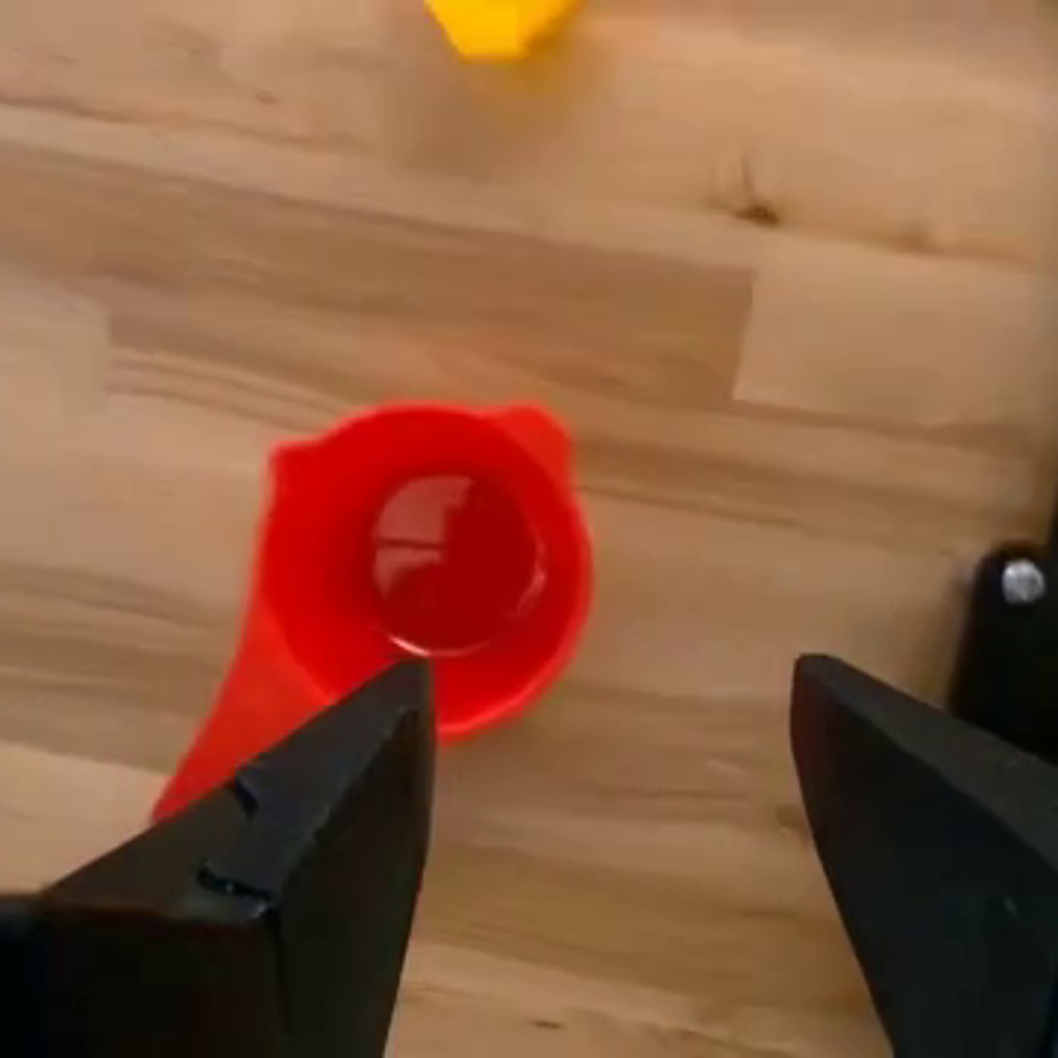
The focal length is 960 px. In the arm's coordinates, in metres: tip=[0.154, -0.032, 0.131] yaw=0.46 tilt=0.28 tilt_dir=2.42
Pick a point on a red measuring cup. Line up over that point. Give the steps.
Red measuring cup: pixel (421, 553)
Where the gripper would land: (635, 546)
Gap right in the image ≈ -0.057 m
Gap up in the image ≈ -0.003 m
Image right, in the arm's axes = (cos(yaw), sin(yaw)) = (cos(0.46), sin(0.46)) = (0.896, 0.444)
Image up, in the arm's axes = (-sin(yaw), cos(yaw)) = (-0.444, 0.896)
Move = gap right × image right + gap up × image up = -0.057 × (0.896, 0.444) + (-0.003) × (-0.444, 0.896) = (-0.050, -0.028) m
New position = tip + move = (0.154, -0.032) + (-0.050, -0.028) = (0.104, -0.060) m
Distance to move = √((-0.050)² + (-0.028)²) = 0.057 m
Lined up to begin with (within 0.02 m)? 0.057 ≥ 0.02, so no
